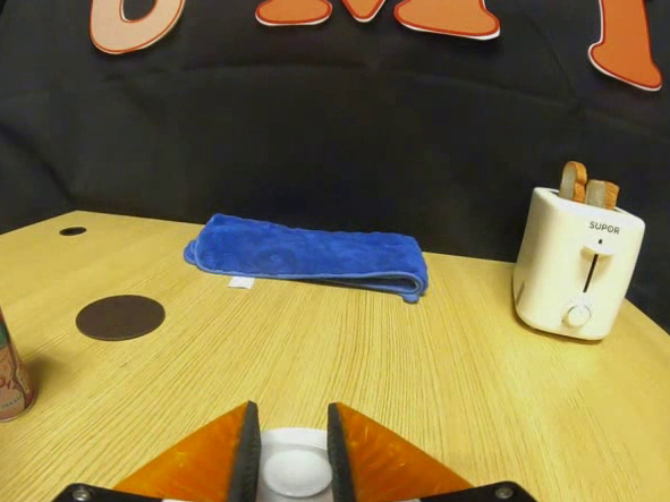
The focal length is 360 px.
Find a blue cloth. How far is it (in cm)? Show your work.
Location: (248, 247)
Edge pixels: (197, 237), (427, 271)
Size in pixels = sqrt((427 - 197)^2 + (271 - 237)^2) = 232 px
Physical size: about 32.6 cm
Distance = focal length * physical size / size in pixels = 360 * 32.6 / 232 = 50.6 cm
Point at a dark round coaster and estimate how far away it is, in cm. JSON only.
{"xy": [118, 318], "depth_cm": 34.1}
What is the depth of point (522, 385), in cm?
24.8
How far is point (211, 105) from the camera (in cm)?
54.0
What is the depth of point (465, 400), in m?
0.240
